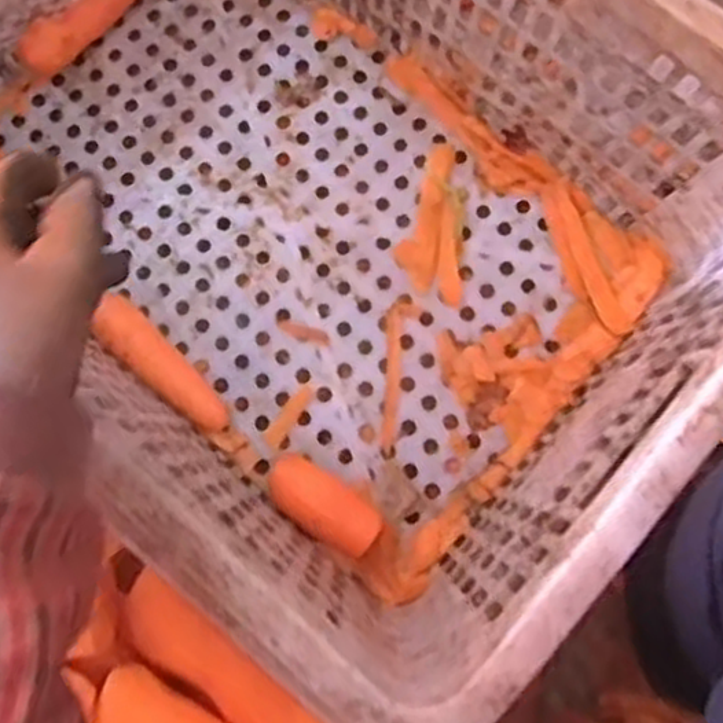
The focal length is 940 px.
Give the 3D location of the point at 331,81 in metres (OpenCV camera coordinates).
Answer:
(-0.023, -0.217, 0.708)

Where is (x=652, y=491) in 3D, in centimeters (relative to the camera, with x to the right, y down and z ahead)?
(12.4, 5.3, 43.1)

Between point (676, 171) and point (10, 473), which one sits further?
point (676, 171)

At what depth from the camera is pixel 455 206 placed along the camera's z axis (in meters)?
0.699

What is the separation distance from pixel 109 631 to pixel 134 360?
8.62 inches

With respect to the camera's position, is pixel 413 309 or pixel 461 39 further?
pixel 413 309

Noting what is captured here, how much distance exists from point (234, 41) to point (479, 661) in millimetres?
491

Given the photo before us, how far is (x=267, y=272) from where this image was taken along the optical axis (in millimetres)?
694

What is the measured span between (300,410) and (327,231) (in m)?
0.132

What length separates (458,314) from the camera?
2.281ft

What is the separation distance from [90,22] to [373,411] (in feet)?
1.199

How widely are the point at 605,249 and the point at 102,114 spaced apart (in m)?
0.394

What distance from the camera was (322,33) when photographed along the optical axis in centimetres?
71.1

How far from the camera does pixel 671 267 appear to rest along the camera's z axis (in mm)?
665

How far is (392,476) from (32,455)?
0.394 metres

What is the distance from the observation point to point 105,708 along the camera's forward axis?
47.2 cm

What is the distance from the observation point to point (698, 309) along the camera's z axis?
552 millimetres

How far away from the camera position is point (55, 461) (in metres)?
0.327

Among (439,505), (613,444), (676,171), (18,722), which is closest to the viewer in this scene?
(18,722)

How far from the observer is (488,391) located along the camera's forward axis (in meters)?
0.686

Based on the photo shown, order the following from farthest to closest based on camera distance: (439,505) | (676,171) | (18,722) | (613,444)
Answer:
(439,505)
(676,171)
(613,444)
(18,722)

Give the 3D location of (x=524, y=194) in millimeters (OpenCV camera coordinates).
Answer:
(120, -126, 700)
